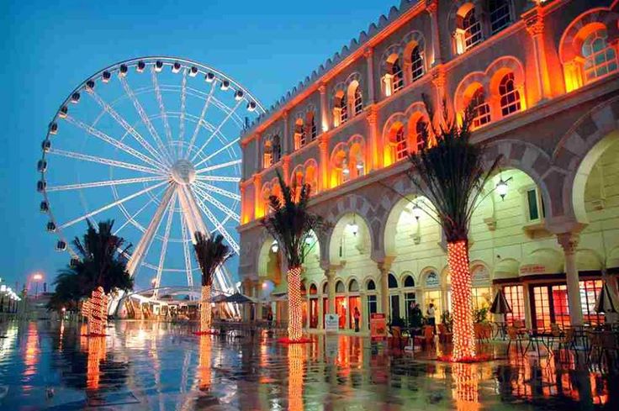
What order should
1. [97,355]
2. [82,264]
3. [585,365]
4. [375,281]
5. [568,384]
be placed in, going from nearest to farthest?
[568,384] < [585,365] < [97,355] < [375,281] < [82,264]

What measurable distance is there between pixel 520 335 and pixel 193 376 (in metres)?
11.9

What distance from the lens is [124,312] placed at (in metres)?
69.9

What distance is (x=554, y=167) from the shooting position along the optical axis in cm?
1748

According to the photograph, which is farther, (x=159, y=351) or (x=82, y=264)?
(x=82, y=264)

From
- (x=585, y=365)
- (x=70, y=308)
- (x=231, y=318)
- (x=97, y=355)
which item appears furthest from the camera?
(x=70, y=308)

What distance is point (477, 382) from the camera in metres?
10.7

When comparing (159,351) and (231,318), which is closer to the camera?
(159,351)

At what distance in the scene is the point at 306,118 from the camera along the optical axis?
34250 millimetres

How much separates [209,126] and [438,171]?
3134 centimetres

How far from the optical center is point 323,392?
9.76m

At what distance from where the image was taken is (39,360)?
15883 millimetres

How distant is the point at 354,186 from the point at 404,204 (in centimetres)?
368

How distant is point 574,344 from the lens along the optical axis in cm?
1673

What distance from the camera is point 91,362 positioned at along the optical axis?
15180mm

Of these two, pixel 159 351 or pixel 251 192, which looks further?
pixel 251 192

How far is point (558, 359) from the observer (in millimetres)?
14414

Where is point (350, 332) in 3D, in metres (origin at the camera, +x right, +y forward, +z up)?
(2.31, 29.72, -7.19)

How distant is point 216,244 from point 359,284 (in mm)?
8996

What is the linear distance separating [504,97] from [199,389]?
16.6 m

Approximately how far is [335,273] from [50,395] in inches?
861

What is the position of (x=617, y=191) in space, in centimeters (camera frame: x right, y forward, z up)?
(1143, 1945, 53)

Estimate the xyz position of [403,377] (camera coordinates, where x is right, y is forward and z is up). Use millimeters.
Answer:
(2063, 11547, -3793)
